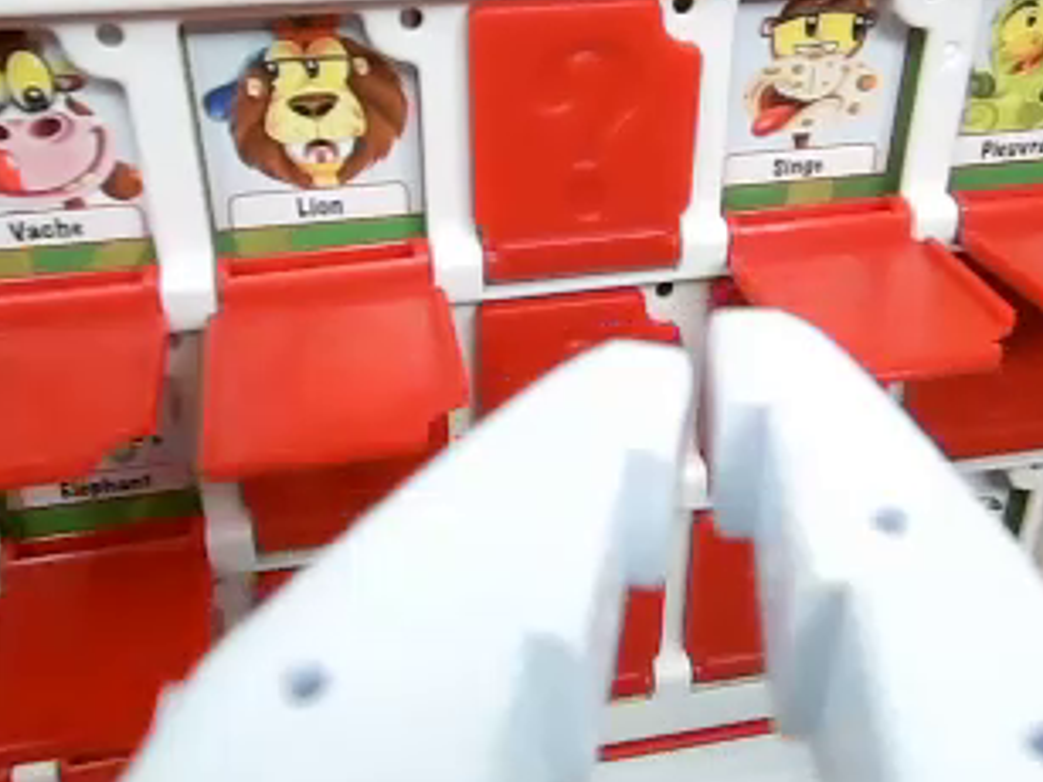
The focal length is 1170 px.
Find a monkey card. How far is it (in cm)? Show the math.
Position in the image: (823, 66)
Endpoints: (732, 98), (912, 98)
Apparent span = 912 - 732 = 180 px
Real span ~ 2.5 cm
Depth = focal length * real span / apparent span = 1170 * 2.5 / 180 = 16.2 cm
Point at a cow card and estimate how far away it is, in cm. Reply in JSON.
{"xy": [8, 151], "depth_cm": 13.3}
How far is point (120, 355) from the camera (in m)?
0.128
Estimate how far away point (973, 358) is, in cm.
12.5
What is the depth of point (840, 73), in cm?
15.0
